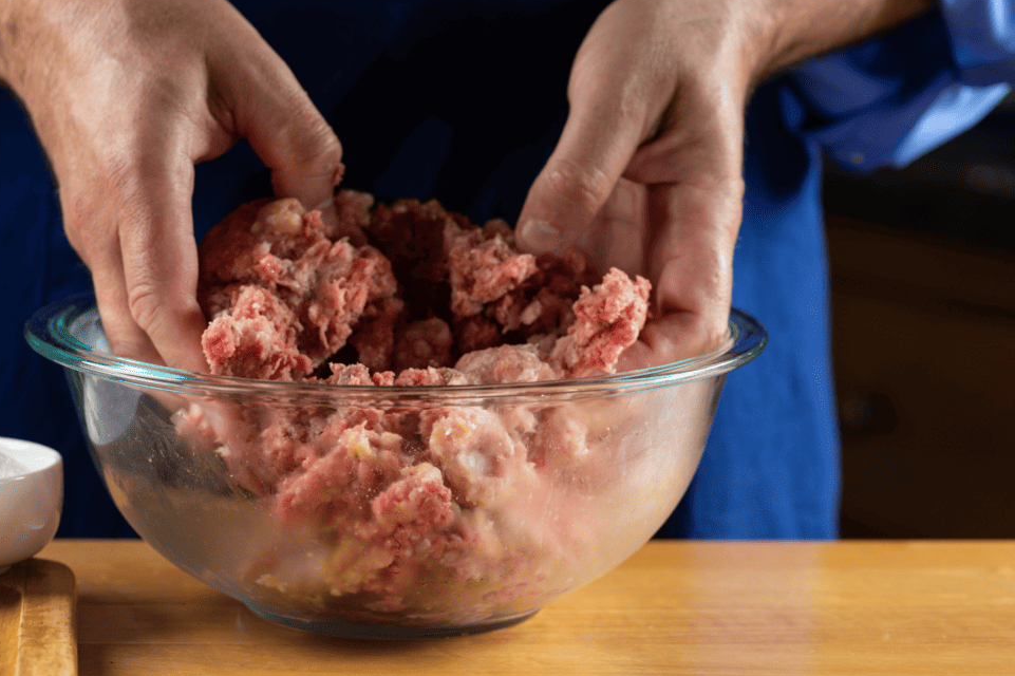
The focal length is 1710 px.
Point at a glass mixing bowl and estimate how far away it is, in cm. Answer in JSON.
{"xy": [390, 477], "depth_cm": 57.5}
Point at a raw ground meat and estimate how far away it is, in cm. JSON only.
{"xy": [408, 456], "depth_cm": 57.5}
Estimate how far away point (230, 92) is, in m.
0.636
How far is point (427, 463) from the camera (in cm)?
57.4
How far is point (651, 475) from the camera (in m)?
0.618
